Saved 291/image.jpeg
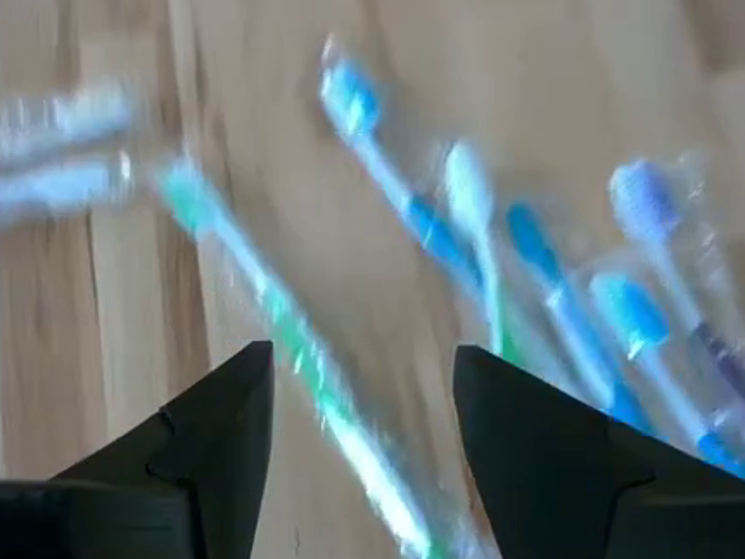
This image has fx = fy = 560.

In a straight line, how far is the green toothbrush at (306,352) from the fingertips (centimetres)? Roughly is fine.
11
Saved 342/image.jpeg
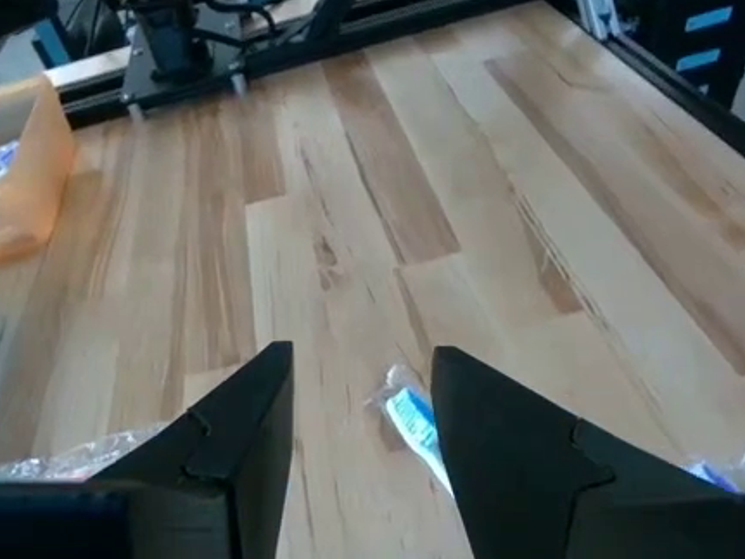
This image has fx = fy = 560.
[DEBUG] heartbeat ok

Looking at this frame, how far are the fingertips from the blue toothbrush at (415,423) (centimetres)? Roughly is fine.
15
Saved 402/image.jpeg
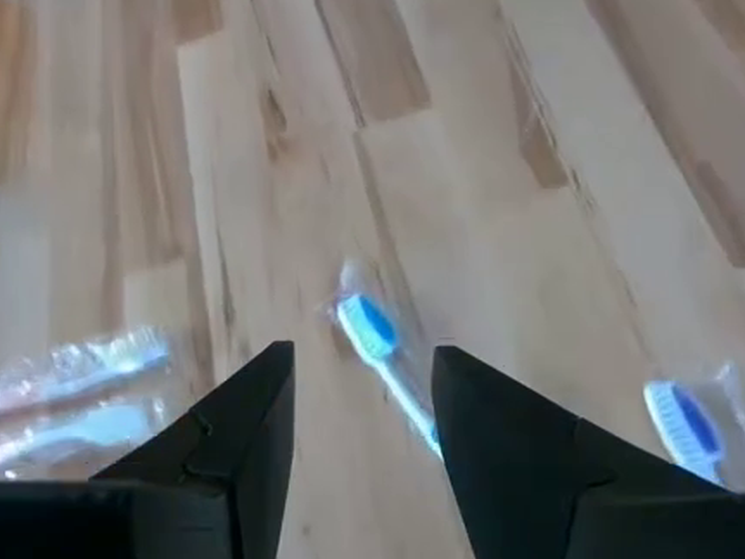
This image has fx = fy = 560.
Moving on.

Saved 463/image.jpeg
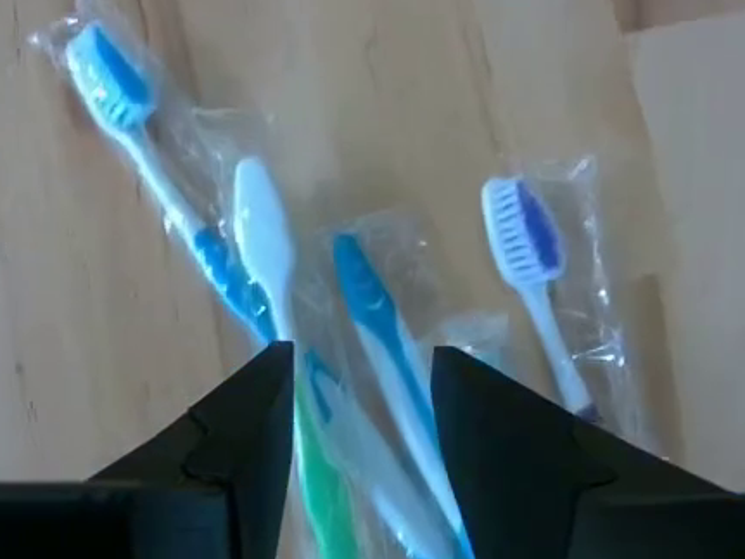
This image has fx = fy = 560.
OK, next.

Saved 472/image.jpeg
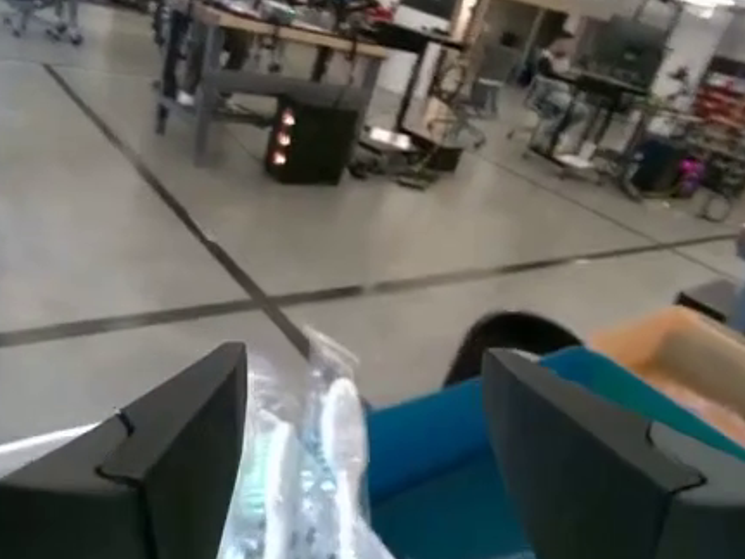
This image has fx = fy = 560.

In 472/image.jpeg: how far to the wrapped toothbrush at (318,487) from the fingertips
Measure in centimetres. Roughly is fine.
7
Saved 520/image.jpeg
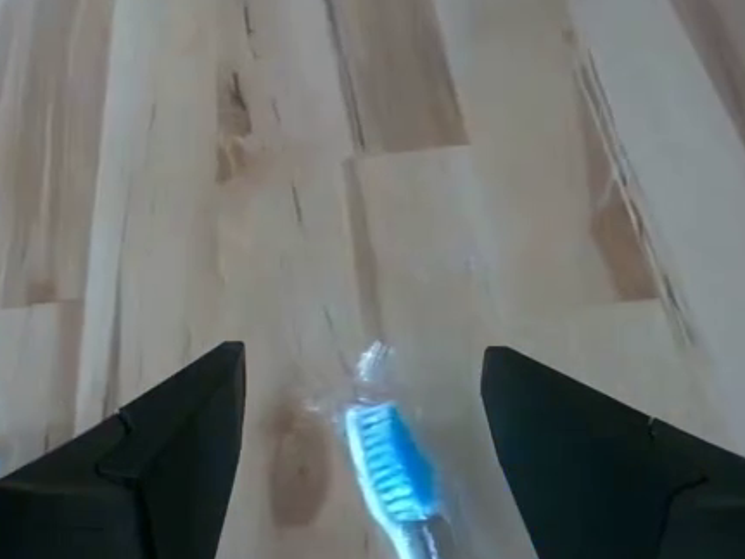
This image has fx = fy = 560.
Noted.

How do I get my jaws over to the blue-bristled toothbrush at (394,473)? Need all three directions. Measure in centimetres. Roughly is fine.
right by 1; down by 4; forward by 2
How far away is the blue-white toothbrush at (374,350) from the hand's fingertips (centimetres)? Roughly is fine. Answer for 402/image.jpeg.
12
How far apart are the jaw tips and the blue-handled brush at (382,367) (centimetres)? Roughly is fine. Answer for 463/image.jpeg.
4
